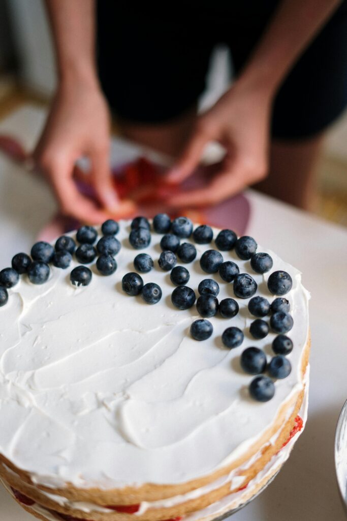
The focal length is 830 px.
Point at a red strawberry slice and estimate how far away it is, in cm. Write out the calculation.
Pixel: (124, 508)
Endpoints: (105, 507), (138, 509)
Size in the image = sqrt((138 - 105)^2 + (509 - 507)^2) = 33 px
Real size: about 2.0 cm
Depth = focal length * real size / size in the image = 830 * 2.0 / 33 = 50.3 cm
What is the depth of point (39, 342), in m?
0.545
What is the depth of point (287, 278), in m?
0.555
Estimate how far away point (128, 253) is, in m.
0.594
